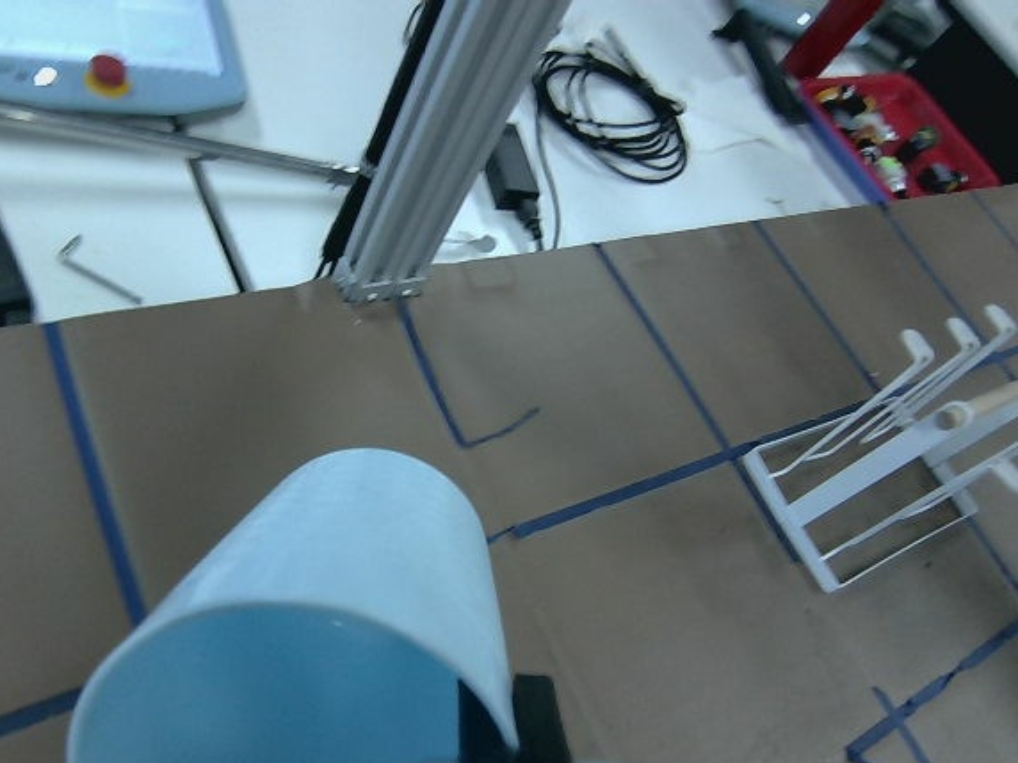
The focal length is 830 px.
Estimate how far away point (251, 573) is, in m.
0.135
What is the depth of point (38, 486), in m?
0.484
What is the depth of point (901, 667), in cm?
66.3
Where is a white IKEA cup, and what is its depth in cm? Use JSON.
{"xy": [296, 671], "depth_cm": 18.2}
